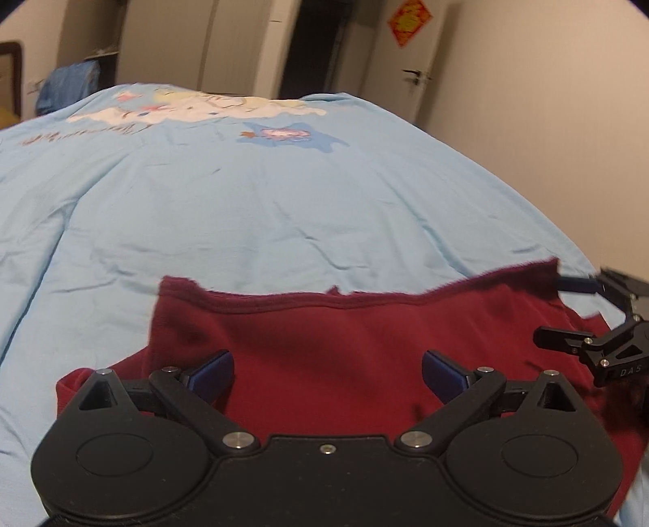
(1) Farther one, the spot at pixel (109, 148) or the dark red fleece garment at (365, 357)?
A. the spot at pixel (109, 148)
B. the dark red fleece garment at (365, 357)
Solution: A
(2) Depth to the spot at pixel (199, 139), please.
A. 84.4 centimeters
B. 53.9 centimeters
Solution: B
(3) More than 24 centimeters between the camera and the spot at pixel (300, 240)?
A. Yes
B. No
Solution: A
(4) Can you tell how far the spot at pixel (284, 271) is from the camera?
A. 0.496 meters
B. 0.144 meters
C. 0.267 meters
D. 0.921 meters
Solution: C
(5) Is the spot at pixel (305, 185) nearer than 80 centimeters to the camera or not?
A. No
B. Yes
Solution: B
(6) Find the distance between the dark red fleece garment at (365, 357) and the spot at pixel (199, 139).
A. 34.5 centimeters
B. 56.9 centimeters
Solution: B
